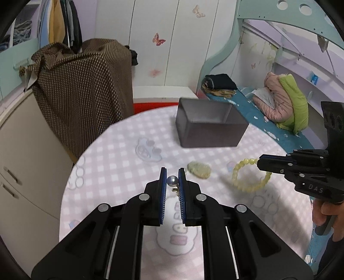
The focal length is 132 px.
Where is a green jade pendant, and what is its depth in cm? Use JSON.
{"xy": [198, 169], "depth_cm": 22.9}
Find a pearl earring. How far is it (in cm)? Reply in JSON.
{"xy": [172, 180], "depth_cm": 12.1}
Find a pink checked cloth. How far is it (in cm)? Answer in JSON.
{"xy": [120, 163], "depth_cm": 22.3}
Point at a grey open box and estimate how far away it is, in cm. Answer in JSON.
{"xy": [209, 129], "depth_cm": 24.2}
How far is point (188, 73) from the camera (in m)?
1.294
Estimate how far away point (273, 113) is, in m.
1.011
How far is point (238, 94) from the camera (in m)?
1.384
